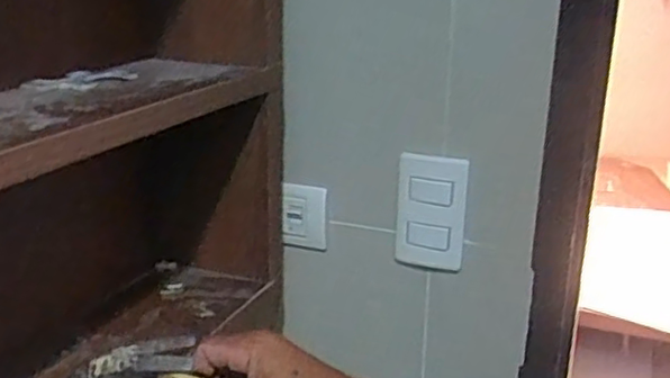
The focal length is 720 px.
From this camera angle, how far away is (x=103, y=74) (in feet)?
1.831

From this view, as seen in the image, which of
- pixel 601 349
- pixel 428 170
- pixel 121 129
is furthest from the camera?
pixel 601 349

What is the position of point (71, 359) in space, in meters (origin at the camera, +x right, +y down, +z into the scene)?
(-0.206, 0.133, 0.558)

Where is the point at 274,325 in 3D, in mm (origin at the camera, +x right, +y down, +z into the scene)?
(-60, 136, 715)

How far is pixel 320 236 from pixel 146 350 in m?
0.310

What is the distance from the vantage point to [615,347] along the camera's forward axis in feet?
7.078

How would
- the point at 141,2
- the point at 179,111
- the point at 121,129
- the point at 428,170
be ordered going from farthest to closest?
the point at 428,170 > the point at 141,2 > the point at 179,111 > the point at 121,129

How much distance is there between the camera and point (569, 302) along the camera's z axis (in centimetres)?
73.2

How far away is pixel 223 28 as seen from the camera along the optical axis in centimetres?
63.5

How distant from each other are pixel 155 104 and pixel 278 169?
0.201 meters

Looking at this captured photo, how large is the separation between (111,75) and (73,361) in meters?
0.225

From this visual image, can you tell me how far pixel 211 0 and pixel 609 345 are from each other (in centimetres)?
192.5

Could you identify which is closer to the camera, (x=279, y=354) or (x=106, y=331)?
(x=279, y=354)

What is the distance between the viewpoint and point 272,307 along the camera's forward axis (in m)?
0.704

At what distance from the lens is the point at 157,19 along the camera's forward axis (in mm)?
617

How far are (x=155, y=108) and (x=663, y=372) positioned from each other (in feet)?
6.891

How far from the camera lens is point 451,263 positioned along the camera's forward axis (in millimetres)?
695

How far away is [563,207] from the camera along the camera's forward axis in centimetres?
70.3

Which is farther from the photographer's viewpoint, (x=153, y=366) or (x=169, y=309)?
(x=169, y=309)

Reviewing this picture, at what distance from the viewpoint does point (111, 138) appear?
1.450ft

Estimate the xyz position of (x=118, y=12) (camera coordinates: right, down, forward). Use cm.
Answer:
(-18.2, -14.8, 60.1)

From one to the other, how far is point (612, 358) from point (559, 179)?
1675 millimetres

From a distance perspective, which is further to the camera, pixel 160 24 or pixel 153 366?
pixel 160 24
